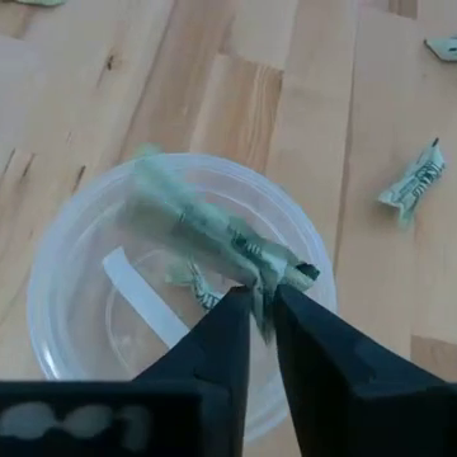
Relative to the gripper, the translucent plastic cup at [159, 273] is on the left.
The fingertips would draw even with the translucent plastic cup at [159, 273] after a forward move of 8.1 cm.
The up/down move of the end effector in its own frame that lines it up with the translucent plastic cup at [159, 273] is 3.0 cm down.
